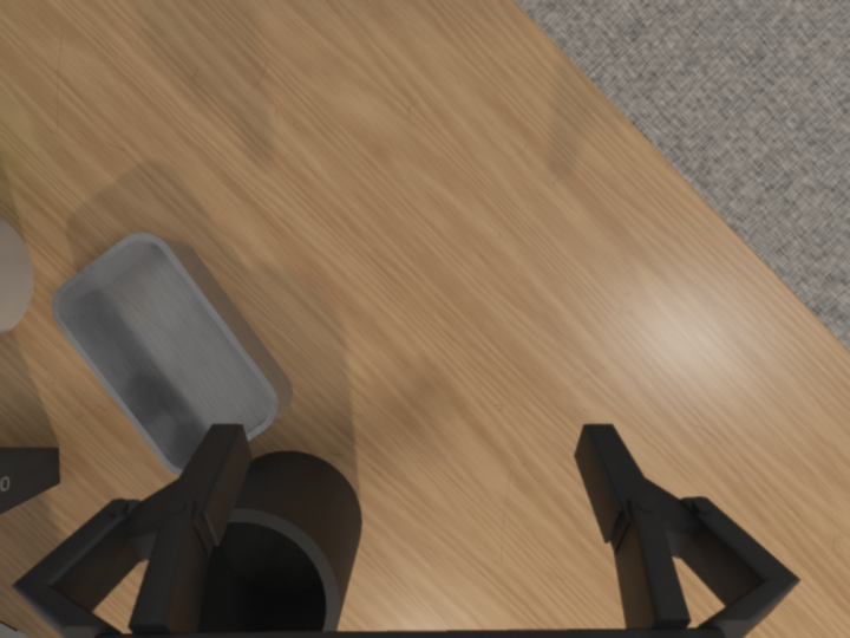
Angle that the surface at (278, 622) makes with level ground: 90°
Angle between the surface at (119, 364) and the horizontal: 90°
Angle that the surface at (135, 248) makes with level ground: 89°
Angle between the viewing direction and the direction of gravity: 3°
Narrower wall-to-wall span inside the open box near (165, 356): 5.4cm
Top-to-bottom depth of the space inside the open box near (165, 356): 2.0cm
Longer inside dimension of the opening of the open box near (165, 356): 9.5cm
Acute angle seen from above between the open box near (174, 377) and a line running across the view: 54°
